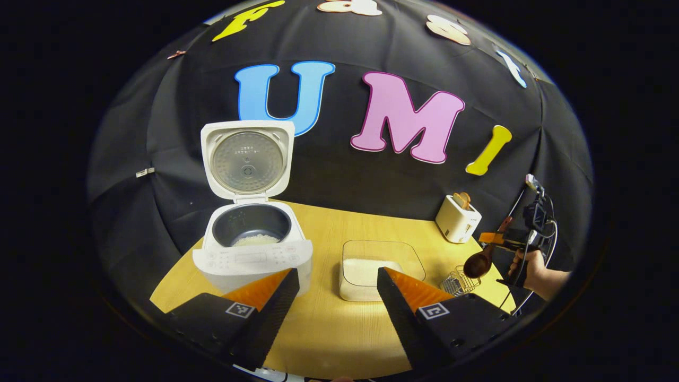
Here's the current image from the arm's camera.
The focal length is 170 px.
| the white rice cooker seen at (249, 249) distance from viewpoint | 245 mm. |
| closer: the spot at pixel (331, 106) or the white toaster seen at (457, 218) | The spot at pixel (331, 106). |
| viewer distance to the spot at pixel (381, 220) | 727 mm. |
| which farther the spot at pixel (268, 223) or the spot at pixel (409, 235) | The spot at pixel (409, 235). |
